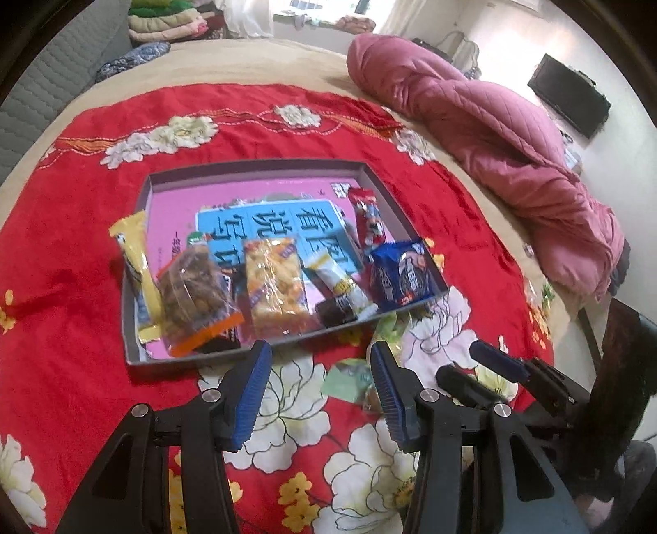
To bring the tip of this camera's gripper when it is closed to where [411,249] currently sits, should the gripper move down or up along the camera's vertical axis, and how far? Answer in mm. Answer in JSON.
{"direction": "up", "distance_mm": 66}

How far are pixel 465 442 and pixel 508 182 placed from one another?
2.138 feet

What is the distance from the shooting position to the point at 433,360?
23.5cm

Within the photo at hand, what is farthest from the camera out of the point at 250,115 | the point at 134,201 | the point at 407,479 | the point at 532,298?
the point at 250,115

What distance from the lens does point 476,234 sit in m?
0.39

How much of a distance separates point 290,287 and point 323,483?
6.35 inches

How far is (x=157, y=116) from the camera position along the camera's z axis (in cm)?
33.4

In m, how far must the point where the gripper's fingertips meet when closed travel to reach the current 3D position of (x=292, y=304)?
0.07

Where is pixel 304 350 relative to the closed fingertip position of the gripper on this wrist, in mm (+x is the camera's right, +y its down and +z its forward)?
(-16, 24, 80)

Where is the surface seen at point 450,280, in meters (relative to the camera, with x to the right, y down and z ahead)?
(0.167, -0.001, 0.304)

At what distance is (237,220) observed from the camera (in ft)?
0.87

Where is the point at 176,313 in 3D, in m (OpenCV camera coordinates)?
(-0.108, 0.023, 0.164)

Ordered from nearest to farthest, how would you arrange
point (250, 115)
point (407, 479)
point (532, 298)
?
point (407, 479) < point (532, 298) < point (250, 115)

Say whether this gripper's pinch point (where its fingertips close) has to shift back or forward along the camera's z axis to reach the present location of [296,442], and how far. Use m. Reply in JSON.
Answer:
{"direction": "forward", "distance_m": 0.037}

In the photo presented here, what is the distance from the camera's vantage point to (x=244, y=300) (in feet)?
0.67

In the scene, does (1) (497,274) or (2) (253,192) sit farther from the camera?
(1) (497,274)

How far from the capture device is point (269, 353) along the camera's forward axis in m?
0.12

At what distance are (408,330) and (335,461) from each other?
148mm

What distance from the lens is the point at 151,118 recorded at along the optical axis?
0.33 metres

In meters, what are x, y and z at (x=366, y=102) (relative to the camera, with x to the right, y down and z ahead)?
(0.102, -0.421, 0.483)

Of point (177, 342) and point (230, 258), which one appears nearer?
point (177, 342)

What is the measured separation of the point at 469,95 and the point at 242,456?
0.85 metres

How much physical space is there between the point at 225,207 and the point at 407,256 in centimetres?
20.7

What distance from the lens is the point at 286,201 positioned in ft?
0.98

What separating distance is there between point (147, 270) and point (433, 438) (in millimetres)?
211

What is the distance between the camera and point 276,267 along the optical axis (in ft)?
0.69

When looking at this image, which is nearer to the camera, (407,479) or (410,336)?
(407,479)
